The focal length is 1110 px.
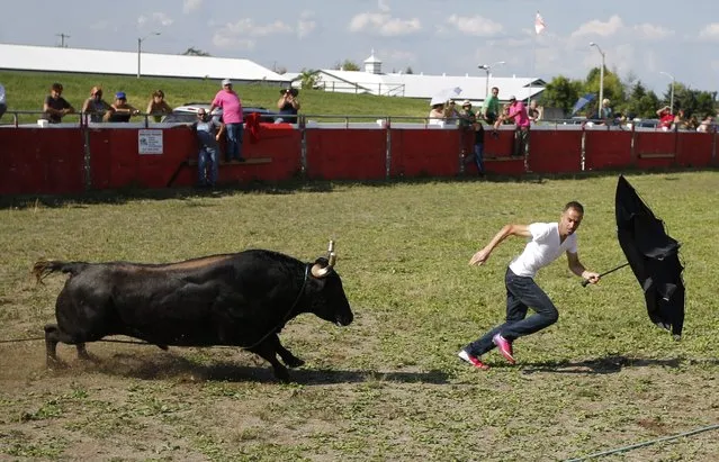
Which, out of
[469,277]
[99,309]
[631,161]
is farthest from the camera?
[631,161]

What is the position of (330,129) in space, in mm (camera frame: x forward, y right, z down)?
(23266, -613, -2122)

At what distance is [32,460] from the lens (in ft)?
20.3

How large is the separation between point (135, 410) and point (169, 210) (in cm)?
1087

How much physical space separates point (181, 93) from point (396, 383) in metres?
53.3

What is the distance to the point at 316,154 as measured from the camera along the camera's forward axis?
75.8ft

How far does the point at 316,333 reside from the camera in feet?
32.0

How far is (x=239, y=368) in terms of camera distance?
8492 millimetres

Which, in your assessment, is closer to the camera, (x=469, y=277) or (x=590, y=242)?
(x=469, y=277)

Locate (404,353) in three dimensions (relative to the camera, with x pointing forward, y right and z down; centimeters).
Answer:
(906, 37, 100)

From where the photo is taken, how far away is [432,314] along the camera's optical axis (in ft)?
34.5

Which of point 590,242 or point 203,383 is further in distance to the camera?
point 590,242

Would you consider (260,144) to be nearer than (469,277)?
No

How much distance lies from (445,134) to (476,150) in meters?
0.82

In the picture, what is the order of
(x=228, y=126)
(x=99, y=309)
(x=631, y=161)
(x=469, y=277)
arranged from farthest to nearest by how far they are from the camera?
(x=631, y=161)
(x=228, y=126)
(x=469, y=277)
(x=99, y=309)

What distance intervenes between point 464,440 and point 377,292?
15.9 feet

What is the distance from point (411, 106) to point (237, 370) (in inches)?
2572

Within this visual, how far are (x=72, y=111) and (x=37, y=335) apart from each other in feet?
37.6

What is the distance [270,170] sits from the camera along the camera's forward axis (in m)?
22.3

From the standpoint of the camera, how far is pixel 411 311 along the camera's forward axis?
34.9 ft

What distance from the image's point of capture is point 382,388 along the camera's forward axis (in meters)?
7.95

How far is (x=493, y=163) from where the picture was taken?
86.7 feet

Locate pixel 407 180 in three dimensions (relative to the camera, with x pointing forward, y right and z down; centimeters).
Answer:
(2412, 105, -110)
